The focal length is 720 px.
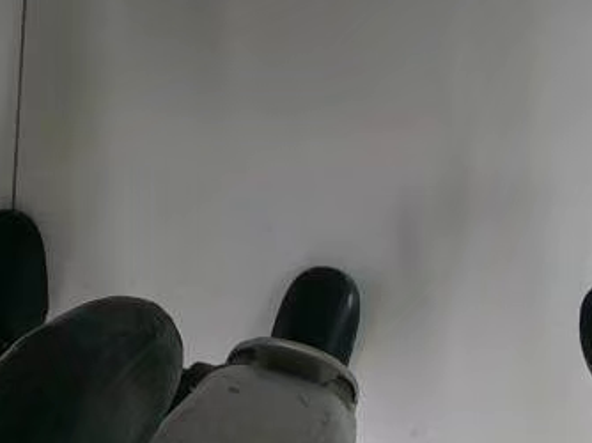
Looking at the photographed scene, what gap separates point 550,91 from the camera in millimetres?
596

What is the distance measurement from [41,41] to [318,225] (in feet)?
0.960

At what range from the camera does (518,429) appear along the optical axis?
588mm

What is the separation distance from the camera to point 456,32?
1.992 ft

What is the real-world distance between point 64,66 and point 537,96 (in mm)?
409

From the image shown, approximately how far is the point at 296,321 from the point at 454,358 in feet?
0.451

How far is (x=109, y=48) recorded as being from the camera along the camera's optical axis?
2.094ft

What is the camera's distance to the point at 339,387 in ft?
1.375

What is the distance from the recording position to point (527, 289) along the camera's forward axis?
589 millimetres

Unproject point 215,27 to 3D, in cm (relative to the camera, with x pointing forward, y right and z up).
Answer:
(63.0, -6.9, 16.8)

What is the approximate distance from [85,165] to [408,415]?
13.81 inches

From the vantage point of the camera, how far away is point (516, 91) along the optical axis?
599 millimetres

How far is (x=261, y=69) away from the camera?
0.625 meters

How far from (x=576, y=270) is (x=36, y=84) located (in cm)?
49.0

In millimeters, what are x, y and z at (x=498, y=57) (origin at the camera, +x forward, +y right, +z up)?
(602, 171, 138)

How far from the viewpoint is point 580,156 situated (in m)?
0.590

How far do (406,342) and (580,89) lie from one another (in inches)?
10.12

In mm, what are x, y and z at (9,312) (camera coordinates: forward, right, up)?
(578, -227, -73)
